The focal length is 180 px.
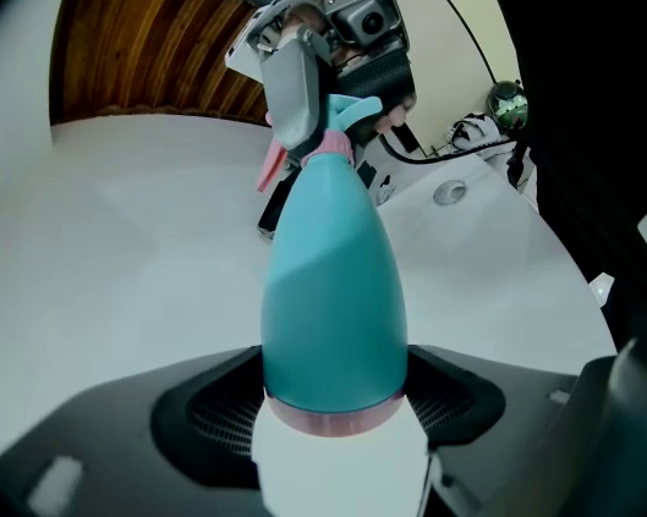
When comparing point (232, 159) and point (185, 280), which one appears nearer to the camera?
point (185, 280)

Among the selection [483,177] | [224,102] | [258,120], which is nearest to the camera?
[483,177]

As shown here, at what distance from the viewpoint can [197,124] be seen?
4.614 ft

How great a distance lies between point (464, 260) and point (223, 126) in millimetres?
2455

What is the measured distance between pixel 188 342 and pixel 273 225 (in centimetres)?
98.5

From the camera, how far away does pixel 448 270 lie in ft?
0.79

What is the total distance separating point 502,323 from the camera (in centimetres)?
15.5

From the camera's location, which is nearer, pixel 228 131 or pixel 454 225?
pixel 454 225

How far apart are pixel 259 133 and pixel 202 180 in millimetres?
1315

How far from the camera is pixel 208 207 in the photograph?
1240 mm

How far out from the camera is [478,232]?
223 mm

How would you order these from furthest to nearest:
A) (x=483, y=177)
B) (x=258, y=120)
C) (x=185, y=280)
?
(x=258, y=120) → (x=185, y=280) → (x=483, y=177)

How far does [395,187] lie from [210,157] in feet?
5.79

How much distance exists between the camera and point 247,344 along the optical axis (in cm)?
105.9

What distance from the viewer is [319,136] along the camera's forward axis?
97 mm

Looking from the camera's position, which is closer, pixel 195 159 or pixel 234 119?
pixel 195 159

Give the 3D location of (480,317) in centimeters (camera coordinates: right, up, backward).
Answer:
(19.4, -7.4, -17.9)

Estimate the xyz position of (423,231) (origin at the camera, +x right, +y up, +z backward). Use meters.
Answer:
(0.182, 0.050, -0.306)

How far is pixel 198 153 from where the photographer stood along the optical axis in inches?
52.01

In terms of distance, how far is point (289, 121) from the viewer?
0.307 feet

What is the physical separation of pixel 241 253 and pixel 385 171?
1.75 meters

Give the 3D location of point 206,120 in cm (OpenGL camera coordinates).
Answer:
(-126.9, 146.4, -150.9)

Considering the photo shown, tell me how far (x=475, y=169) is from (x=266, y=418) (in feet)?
2.37
